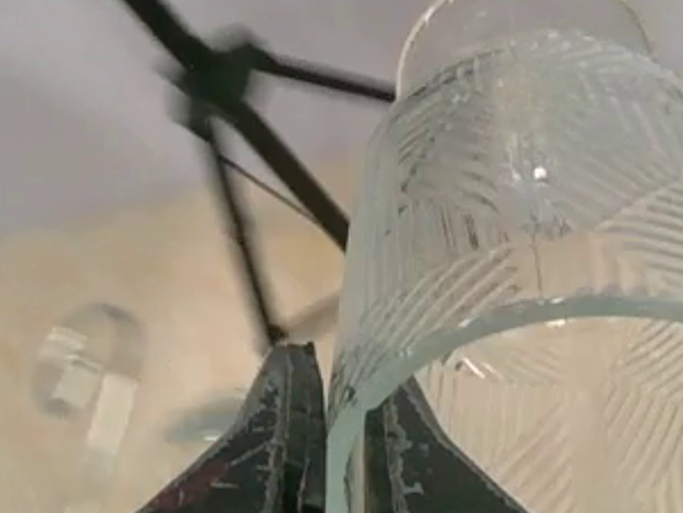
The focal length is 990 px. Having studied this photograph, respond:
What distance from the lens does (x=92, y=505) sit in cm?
79.3

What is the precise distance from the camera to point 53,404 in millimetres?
880

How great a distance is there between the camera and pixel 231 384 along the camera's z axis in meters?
0.789

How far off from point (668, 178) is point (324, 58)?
2.190ft

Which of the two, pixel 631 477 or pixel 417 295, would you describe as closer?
pixel 417 295

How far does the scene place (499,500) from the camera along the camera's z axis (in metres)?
0.089

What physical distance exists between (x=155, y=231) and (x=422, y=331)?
846 millimetres

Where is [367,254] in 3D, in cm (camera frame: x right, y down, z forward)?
(0.4, 0.0, 14.0)

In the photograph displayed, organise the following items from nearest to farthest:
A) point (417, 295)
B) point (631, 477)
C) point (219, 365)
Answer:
point (417, 295), point (631, 477), point (219, 365)

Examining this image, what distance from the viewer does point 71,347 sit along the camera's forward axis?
0.913 meters

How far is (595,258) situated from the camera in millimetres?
120

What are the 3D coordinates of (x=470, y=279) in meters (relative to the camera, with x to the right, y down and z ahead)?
(0.016, 0.003, 0.122)

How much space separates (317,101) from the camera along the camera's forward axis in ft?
2.721

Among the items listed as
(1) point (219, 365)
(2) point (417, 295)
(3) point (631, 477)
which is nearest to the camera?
(2) point (417, 295)

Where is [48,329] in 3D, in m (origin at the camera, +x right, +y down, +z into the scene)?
(-0.276, 0.068, 0.943)

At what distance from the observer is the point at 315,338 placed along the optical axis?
0.773 m

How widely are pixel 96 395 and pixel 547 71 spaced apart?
0.764 m

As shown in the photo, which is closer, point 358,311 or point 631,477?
point 358,311

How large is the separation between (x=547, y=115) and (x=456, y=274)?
3.2 centimetres

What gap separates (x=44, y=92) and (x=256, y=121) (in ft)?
1.168

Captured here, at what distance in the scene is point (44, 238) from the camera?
103.0 centimetres

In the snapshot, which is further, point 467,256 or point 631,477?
point 631,477

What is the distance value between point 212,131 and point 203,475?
475mm
